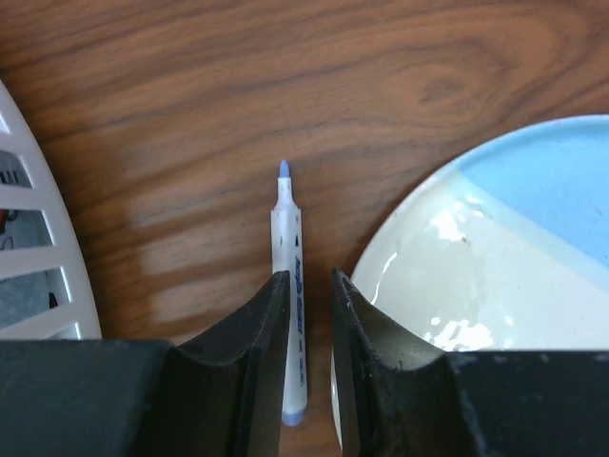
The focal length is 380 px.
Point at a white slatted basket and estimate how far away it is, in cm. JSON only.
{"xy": [53, 264], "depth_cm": 13.2}
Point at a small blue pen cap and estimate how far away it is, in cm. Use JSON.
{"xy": [290, 419], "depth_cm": 16.0}
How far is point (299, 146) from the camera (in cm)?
16.0
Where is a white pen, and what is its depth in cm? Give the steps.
Location: (286, 233)
Endpoints: (283, 161), (293, 425)
Size in pixels = √((293 - 283)² + (425 - 161)²) = 264 px
Physical size ≈ 11.3 cm
Distance from the camera = focal length · physical size / size in pixels = 380 · 11.3 / 264 = 16.3 cm
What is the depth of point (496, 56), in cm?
15.7
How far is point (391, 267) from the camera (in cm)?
15.4
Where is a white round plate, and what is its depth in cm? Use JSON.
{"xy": [489, 259], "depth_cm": 15.5}
